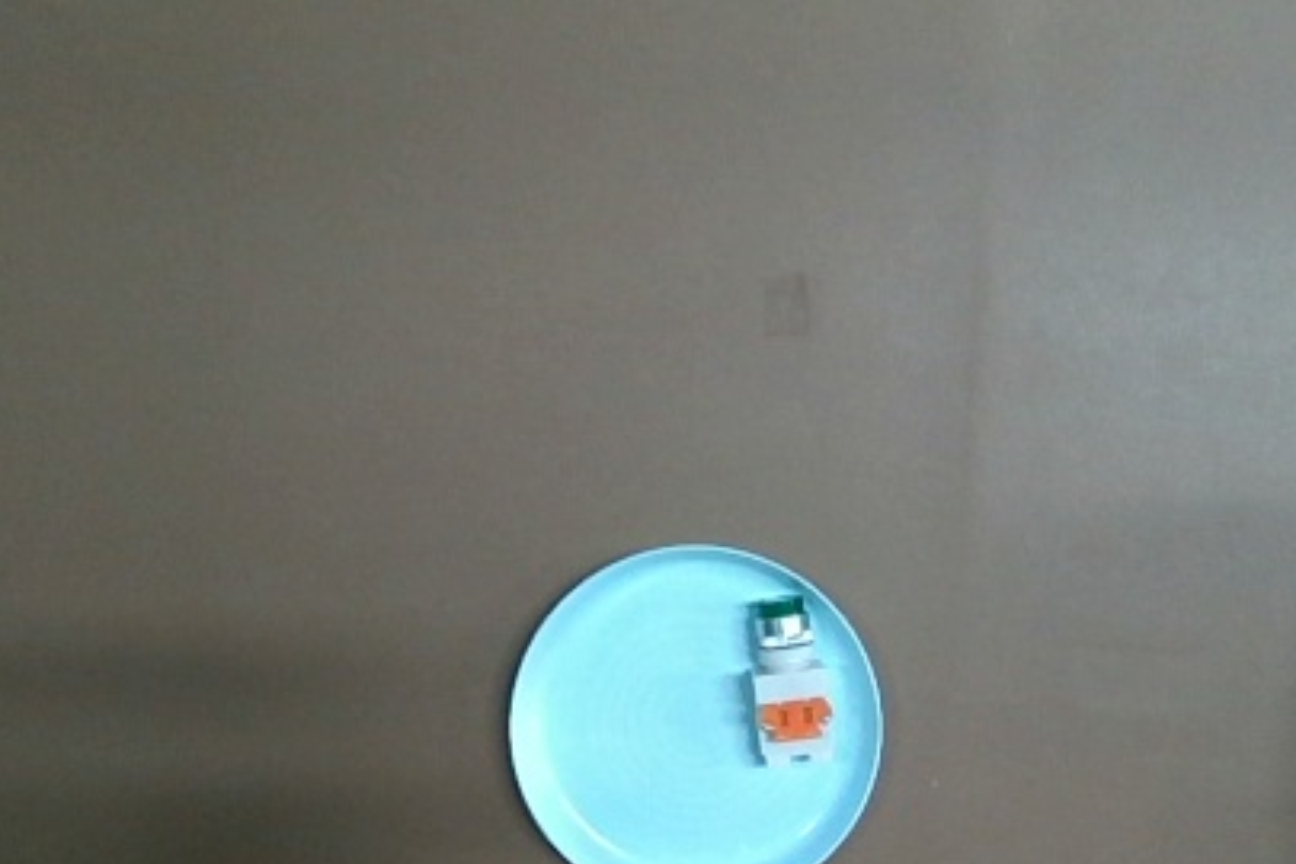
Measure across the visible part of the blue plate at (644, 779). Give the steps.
Real size ≈ 18.7 cm
Edge pixels: (510, 726), (881, 726)
Size in the image = 881 - 510 = 371 px
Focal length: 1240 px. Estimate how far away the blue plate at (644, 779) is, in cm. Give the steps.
Distance from the camera = focal length * real size / size in the image = 1240 * 18.7 / 371 = 62.5 cm
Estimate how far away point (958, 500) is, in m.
0.622
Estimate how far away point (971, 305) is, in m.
0.613
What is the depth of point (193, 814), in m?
0.640
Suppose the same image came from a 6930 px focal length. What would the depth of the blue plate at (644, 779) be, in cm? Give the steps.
Distance from the camera = focal length * real size / size in the image = 6930 * 18.7 / 371 = 349.3 cm
